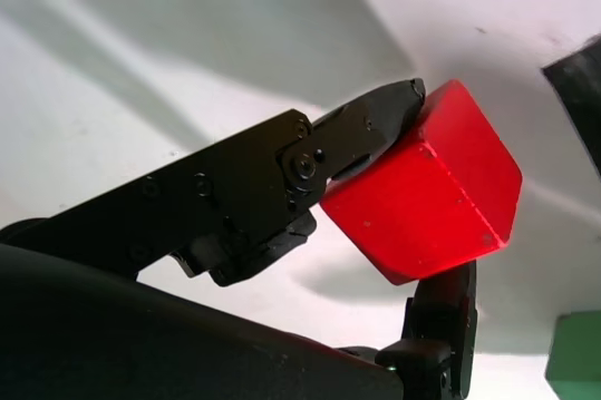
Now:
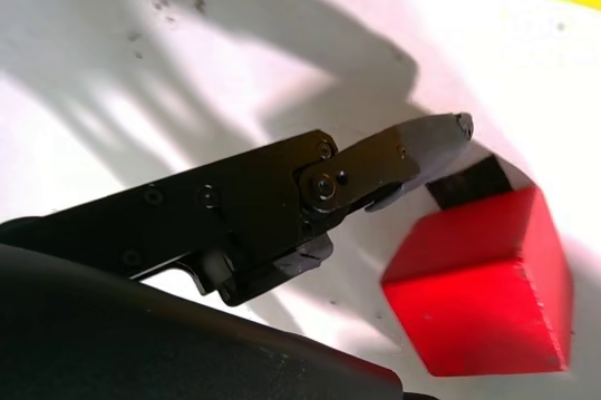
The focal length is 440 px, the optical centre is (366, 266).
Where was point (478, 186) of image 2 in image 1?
[599, 64]
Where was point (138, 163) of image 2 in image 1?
[244, 94]
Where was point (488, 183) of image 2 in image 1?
out of view
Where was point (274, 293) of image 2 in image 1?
hidden
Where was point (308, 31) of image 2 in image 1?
out of view
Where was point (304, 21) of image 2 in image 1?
out of view
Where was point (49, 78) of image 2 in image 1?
[153, 23]
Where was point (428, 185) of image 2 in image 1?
[544, 71]
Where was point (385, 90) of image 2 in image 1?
out of view
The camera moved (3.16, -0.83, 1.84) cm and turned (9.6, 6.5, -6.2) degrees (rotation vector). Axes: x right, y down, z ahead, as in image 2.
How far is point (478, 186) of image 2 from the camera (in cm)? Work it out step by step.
Same point in image 1: (599, 64)
Lens distortion: small
Without the rotation = (599, 64) rotated by (-9.6, -6.5, 6.2) degrees = (542, 176)
Shift in x = 542 - 478 = 64 px
Pixels from centre = 542 - 366 = 176 px
Depth = (focal length * move right - pixels from centre * move ahead) / shift = (440 * 3.16 - 176 * 1.84) / 64 = (1390.4 - 323.84) / 64 = 1066.56 / 64 = 16.7 cm
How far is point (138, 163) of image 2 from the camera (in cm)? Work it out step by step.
Same point in image 1: (244, 94)
Lens distortion: small
Without the rotation = (244, 94) rotated by (-9.6, -6.5, 6.2) degrees = (212, 156)
Shift in x = 212 - 138 = 74 px
Pixels from centre = 212 - 366 = -154 px
Depth = (focal length * move right - pixels from centre * move ahead) / shift = (440 * 3.16 - (-154) * 1.84) / 74 = (1390.4 - (-283.36)) / 74 = 1673.76 / 74 = 22.6 cm
